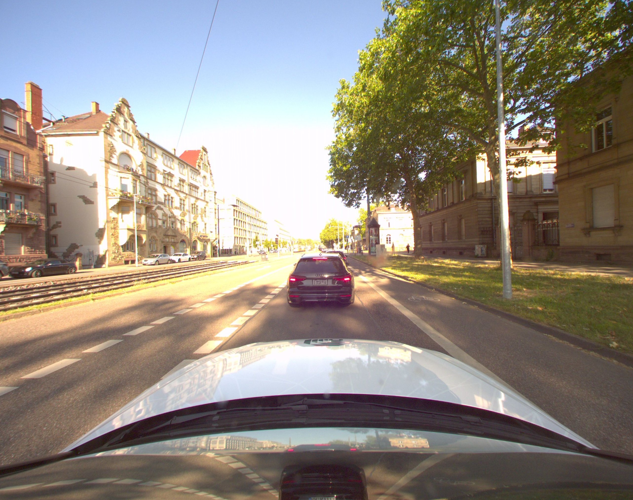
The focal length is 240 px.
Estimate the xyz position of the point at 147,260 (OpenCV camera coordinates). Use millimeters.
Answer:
(-21230, 1330, 30516)

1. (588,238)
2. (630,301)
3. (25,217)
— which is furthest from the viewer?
(25,217)

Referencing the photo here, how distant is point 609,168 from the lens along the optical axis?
11197 millimetres

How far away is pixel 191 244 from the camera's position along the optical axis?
156 ft

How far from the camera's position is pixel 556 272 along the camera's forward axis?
911 cm

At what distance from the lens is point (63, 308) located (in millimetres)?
6459

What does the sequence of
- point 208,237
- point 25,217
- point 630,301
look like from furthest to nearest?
point 208,237 → point 25,217 → point 630,301

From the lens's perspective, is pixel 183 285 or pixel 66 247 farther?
pixel 66 247

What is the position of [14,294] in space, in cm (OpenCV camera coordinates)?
(-1206, 175, 981)

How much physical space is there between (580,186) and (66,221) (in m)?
47.1

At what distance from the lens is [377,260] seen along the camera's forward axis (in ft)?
80.3

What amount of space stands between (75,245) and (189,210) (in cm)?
1991

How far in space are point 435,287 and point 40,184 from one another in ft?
108

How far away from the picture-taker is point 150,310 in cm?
626

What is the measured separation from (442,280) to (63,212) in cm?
4080

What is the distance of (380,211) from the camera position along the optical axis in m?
63.7

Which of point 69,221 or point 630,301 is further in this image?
point 69,221

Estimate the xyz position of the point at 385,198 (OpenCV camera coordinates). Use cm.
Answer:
(670, -493, 2300)

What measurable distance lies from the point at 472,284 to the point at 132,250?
39.6 m

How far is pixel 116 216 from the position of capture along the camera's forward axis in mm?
30484

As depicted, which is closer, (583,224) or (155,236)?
(583,224)

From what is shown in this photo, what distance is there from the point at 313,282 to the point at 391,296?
2.94 meters

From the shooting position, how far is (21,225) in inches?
803
